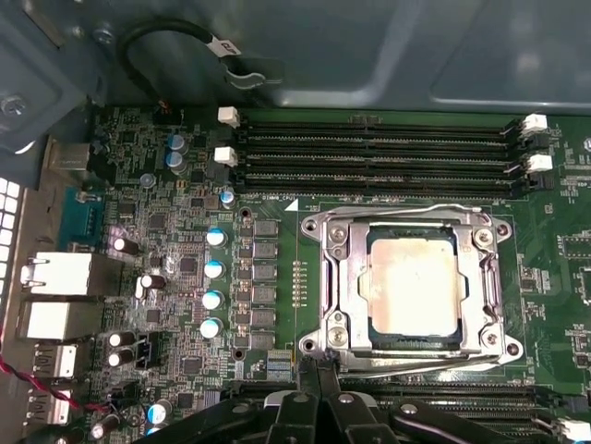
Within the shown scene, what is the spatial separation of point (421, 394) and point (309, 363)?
0.055 m

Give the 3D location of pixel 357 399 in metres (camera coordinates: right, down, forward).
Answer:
(0.019, 0.051, 0.107)

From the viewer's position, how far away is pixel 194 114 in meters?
0.193

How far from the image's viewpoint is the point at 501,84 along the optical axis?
6.76 inches

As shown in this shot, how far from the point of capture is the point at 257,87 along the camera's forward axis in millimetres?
180

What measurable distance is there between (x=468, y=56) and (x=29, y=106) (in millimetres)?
170

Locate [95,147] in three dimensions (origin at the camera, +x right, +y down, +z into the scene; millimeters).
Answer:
(-99, -40, 182)

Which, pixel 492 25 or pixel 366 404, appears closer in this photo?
pixel 366 404

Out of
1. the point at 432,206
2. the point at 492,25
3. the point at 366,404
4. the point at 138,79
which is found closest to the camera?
the point at 366,404

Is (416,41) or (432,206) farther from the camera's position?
(432,206)

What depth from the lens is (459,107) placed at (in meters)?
0.190

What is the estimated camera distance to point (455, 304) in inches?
6.56

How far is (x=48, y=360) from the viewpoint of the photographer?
153mm

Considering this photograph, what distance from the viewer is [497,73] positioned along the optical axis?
164 mm

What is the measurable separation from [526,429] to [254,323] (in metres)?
0.129

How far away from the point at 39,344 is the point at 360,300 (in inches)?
5.52

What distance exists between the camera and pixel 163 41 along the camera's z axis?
0.148 metres
